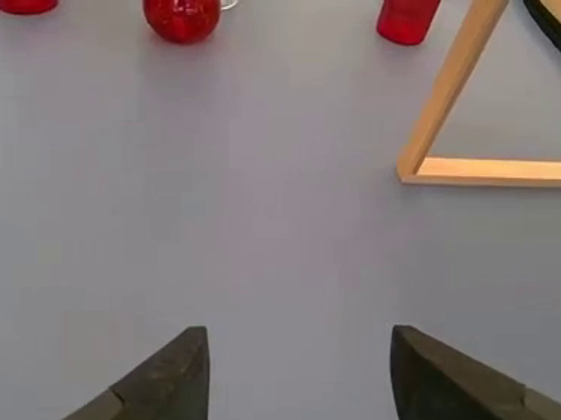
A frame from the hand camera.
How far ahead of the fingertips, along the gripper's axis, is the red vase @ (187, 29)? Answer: 373 millimeters.
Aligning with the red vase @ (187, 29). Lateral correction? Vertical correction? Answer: 67 millimeters to the left and 101 millimeters up.
